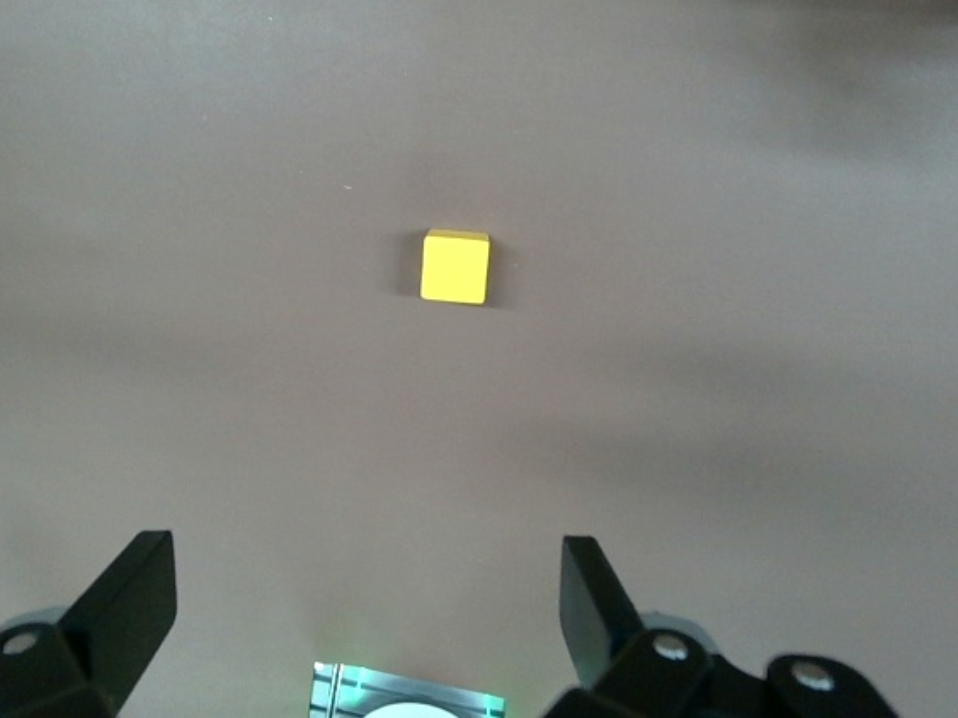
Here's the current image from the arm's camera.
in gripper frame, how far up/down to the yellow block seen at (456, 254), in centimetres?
It's 6.4 centimetres up in the gripper's frame.
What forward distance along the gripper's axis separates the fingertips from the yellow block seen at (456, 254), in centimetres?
Roughly 34.9 centimetres.
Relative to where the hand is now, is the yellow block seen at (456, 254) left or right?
Right, that's it.
